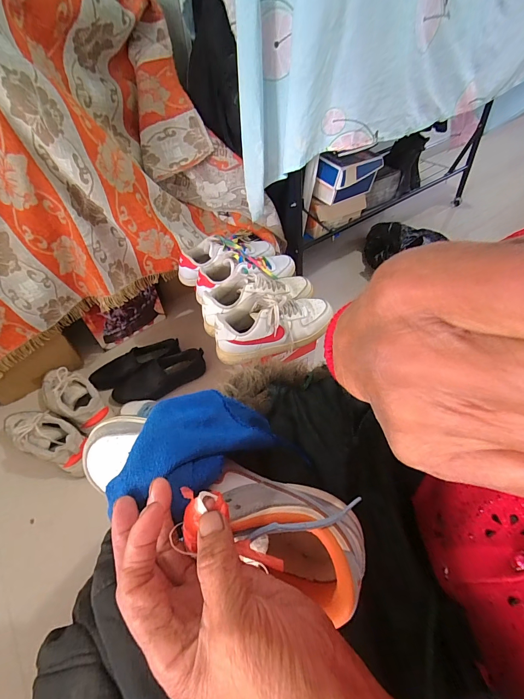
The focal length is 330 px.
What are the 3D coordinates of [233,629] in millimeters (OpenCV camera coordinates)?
(-13, 126, 148)

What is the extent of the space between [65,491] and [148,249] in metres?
0.558

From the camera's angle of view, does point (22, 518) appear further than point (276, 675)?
Yes

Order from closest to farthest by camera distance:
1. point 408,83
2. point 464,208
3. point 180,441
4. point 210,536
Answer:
point 210,536
point 180,441
point 408,83
point 464,208

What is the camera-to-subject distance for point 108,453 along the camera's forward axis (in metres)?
0.305

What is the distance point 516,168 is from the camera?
1.213 metres

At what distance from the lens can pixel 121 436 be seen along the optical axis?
0.993ft

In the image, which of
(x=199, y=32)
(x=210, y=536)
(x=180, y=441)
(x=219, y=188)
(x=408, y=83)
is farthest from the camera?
(x=219, y=188)

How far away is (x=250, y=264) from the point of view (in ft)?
2.474

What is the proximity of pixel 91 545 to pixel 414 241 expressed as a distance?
1.137m

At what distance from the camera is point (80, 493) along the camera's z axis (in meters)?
0.696

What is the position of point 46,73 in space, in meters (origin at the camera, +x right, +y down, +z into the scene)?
(-0.340, -0.437, 0.521)

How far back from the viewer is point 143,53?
2.061ft

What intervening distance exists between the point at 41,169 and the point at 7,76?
13.2 cm

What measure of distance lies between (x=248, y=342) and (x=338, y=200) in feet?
1.713

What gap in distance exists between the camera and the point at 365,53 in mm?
585

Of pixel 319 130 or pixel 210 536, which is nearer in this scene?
pixel 210 536

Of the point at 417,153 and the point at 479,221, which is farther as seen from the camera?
the point at 479,221

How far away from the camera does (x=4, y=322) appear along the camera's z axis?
2.311 ft

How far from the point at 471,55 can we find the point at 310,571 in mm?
976

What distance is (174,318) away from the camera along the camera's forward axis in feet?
3.314

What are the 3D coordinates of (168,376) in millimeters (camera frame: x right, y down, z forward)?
(-242, 70, 855)

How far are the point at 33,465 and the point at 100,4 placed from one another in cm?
86.4
